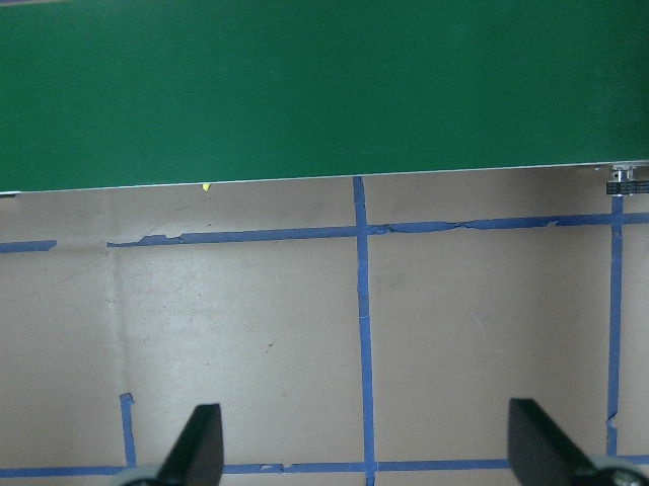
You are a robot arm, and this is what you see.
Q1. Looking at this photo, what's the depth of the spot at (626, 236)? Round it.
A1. 44 centimeters

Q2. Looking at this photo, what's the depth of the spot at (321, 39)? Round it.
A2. 36 centimeters

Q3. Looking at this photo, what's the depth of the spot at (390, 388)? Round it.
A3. 47 centimeters

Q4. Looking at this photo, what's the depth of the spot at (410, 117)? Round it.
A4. 37 centimeters

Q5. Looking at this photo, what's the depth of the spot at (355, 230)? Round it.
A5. 45 centimeters

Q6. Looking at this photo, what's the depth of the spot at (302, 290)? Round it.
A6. 46 centimeters

